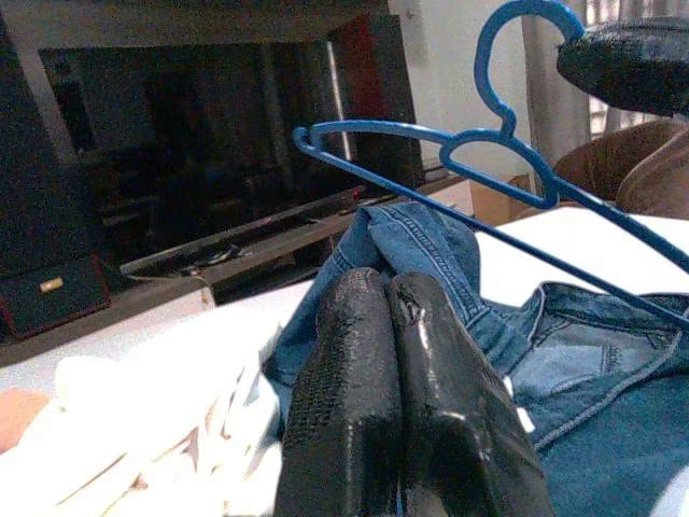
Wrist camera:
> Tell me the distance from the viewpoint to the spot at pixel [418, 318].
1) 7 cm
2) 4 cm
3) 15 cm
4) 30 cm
1
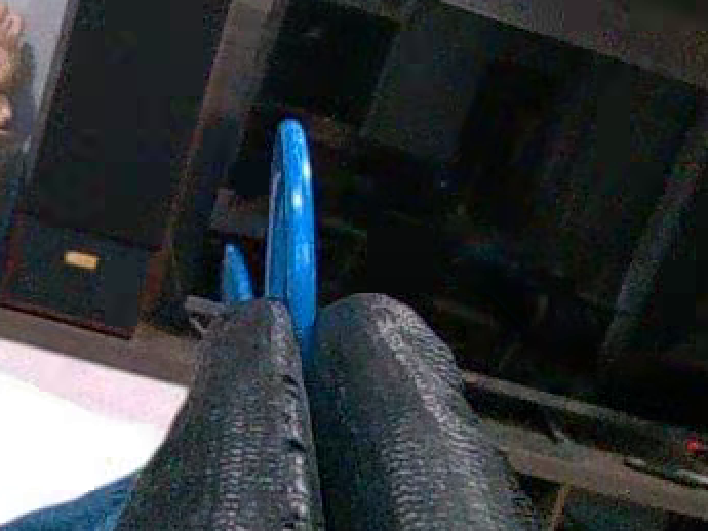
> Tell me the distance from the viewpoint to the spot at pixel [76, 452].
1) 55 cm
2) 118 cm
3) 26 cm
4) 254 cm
1
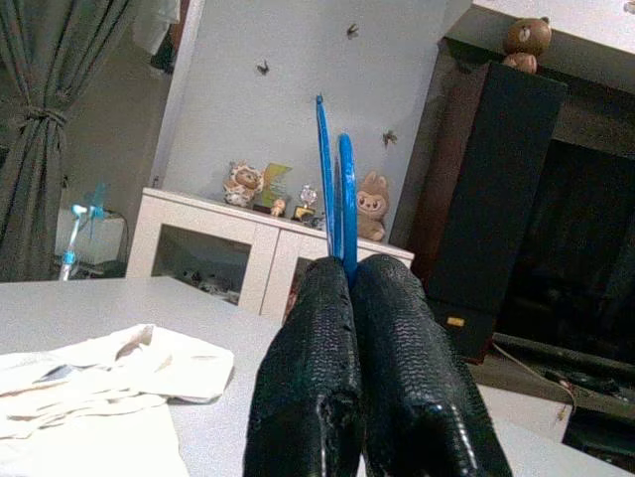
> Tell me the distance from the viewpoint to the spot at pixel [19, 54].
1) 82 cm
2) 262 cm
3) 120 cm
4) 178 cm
3
